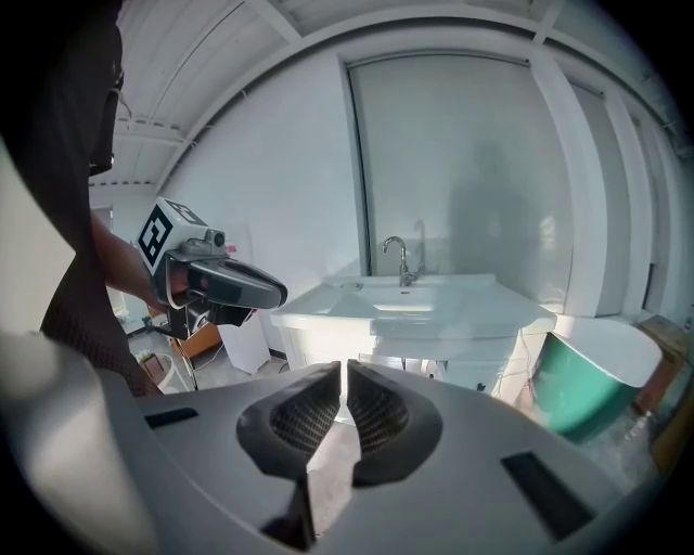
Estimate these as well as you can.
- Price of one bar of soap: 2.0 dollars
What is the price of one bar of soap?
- One bar of soap costs 2.0 dollars.
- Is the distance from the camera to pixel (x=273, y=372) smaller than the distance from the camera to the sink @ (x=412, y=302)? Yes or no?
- No
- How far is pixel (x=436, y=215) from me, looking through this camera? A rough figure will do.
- 85 cm
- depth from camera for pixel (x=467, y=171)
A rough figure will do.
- 72 cm
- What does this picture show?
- A white sink with a curved metal faucet stands in a bright room, with a green and white tub to its right, a person holding a gripper device on the left, and your own gripper jaws in the foreground.
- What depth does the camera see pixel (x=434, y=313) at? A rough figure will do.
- 72 cm
